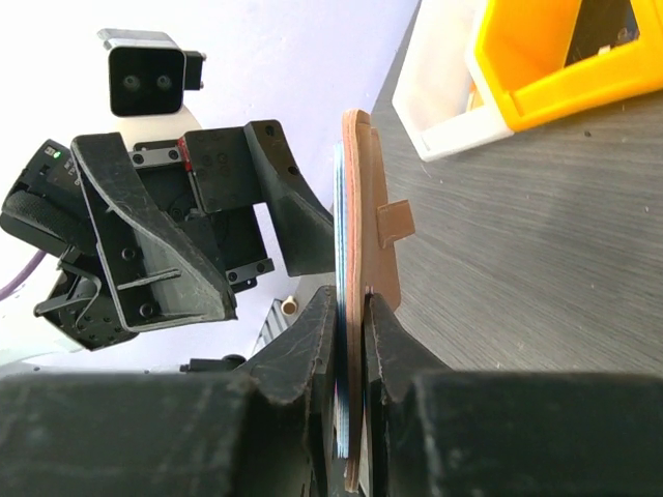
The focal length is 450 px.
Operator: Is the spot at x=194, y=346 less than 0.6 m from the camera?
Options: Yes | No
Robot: No
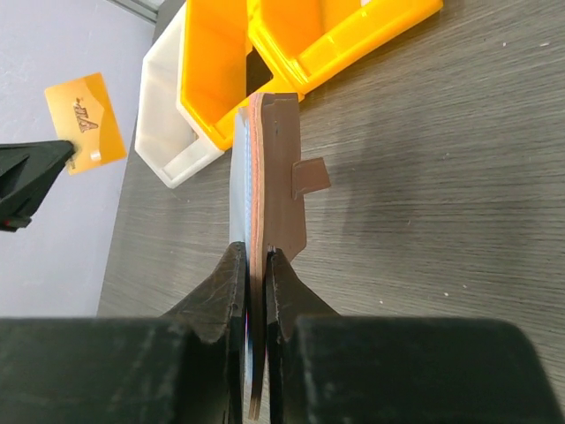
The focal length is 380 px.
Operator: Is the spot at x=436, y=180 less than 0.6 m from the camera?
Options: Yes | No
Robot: Yes
